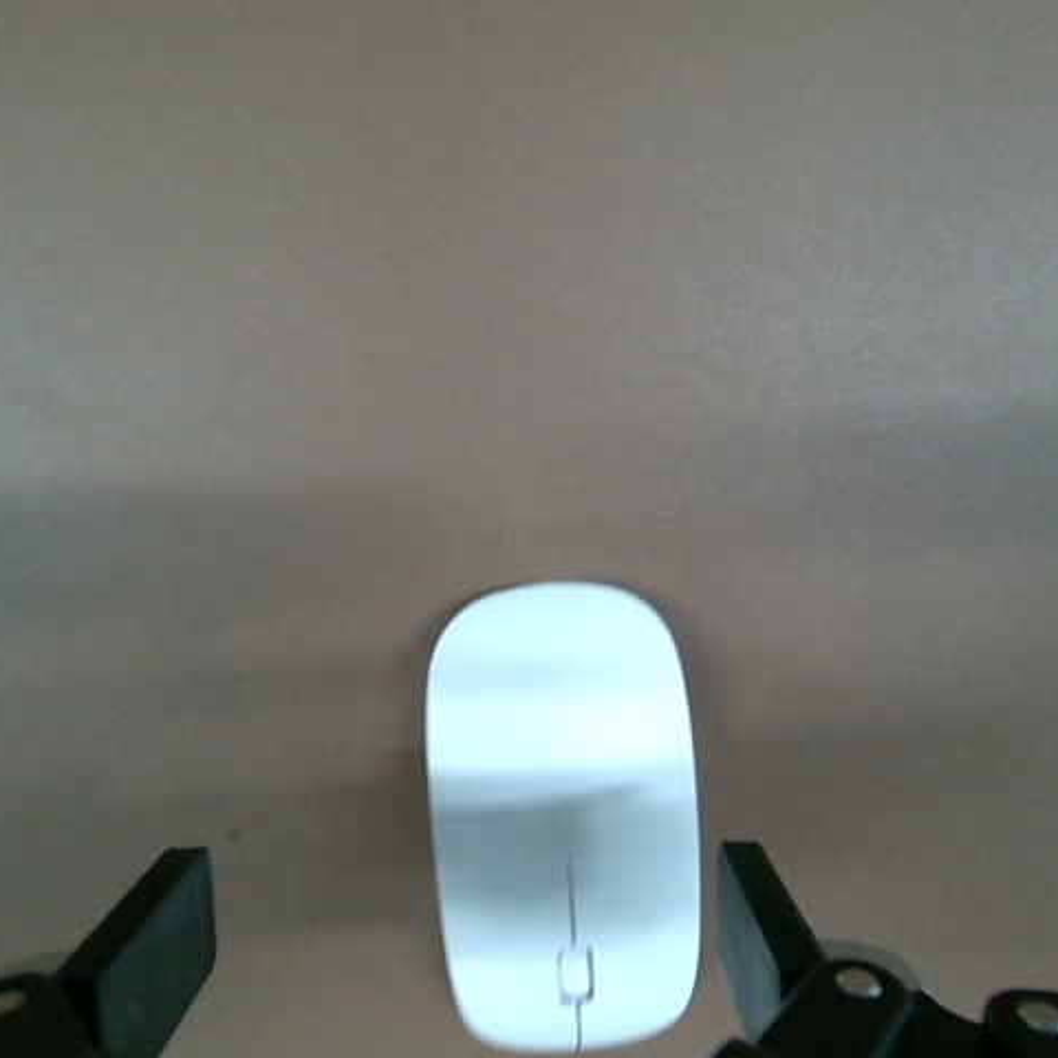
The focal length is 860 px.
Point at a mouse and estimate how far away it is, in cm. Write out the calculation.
Pixel: (563, 765)
Edge pixels: (433, 827), (695, 805)
Size in the image = sqrt((695 - 433)**2 + (827 - 805)**2) = 263 px
Real size ~ 5.6 cm
Depth = focal length * real size / size in the image = 860 * 5.6 / 263 = 18.3 cm
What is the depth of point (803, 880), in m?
0.20
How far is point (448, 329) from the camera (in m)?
0.18
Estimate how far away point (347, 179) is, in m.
0.18
